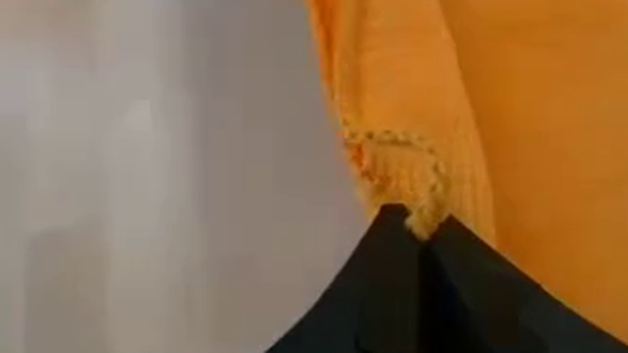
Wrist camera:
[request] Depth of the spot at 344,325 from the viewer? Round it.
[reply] 0.07 m
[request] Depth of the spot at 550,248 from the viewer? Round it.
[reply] 0.13 m
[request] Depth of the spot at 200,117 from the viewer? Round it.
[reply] 0.20 m
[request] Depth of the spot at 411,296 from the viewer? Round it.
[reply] 0.08 m
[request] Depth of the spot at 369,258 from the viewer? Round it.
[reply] 0.09 m
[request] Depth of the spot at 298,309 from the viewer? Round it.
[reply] 0.17 m
